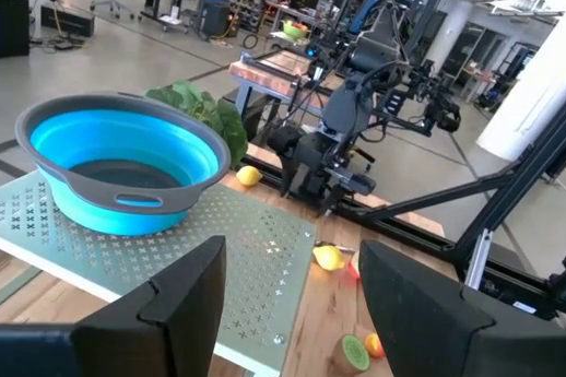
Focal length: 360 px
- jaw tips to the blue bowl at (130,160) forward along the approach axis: 32 centimetres
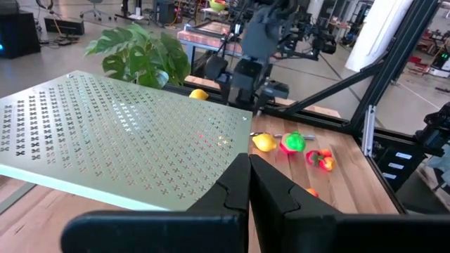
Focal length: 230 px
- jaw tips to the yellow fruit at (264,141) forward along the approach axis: 41 centimetres
